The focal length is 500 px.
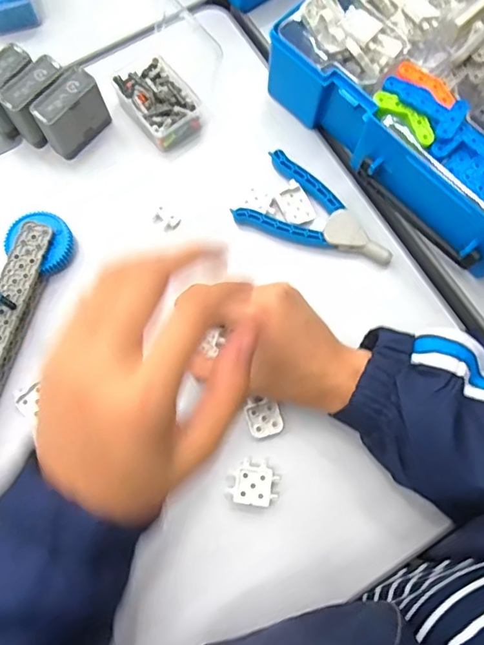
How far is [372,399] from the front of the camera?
1.096 ft

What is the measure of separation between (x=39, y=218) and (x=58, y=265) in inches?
1.54

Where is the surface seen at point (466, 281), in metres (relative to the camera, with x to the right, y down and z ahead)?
(0.184, -0.034, 0.406)

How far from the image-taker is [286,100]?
17.09 inches

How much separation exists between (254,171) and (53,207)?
0.174 m

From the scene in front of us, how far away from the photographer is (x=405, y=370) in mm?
331

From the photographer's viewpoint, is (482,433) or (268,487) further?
(268,487)

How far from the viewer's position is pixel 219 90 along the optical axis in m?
0.451

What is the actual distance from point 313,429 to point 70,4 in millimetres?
463

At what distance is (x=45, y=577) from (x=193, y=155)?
0.346m

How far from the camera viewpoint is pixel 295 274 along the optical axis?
0.428 metres

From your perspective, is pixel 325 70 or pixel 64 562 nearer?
pixel 64 562

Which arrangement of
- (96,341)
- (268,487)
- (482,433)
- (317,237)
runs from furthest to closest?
1. (317,237)
2. (268,487)
3. (482,433)
4. (96,341)

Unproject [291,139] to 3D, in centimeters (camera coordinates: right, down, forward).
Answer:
(4.4, -16.2, 43.8)

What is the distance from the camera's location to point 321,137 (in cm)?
43.7

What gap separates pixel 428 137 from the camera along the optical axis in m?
0.365

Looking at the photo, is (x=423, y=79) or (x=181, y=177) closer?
(x=423, y=79)

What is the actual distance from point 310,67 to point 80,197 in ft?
0.703

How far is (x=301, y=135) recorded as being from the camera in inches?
17.22

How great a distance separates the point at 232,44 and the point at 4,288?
0.986 feet

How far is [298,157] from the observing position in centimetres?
43.9

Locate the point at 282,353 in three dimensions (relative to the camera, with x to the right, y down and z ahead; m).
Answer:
(0.027, 0.020, 0.330)

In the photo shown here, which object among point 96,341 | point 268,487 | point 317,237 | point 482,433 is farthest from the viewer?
point 317,237
